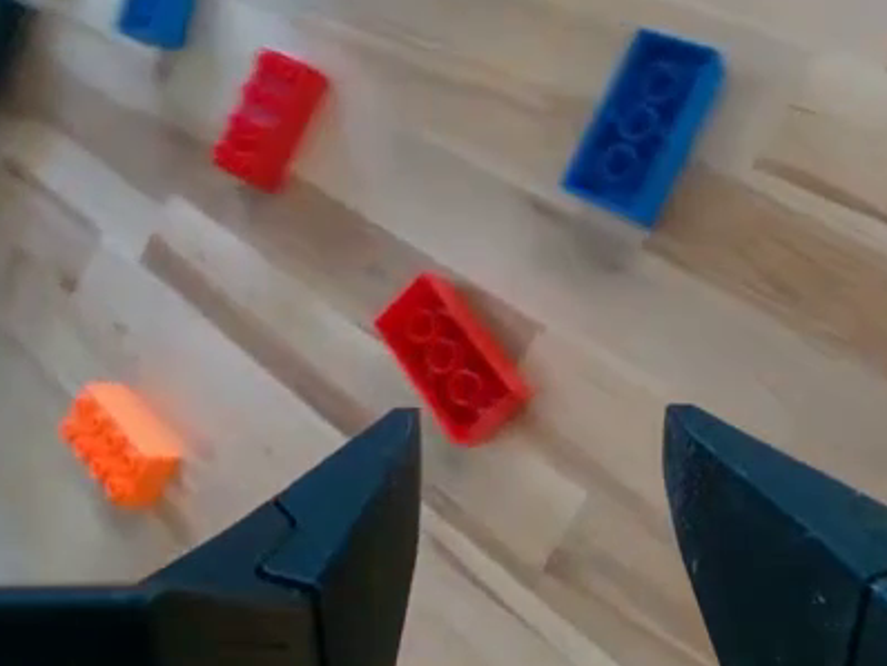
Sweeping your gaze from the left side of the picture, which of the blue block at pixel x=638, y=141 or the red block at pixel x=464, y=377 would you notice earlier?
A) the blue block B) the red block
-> B
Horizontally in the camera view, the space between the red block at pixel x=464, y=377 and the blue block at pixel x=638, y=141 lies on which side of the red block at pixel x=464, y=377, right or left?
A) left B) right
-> B
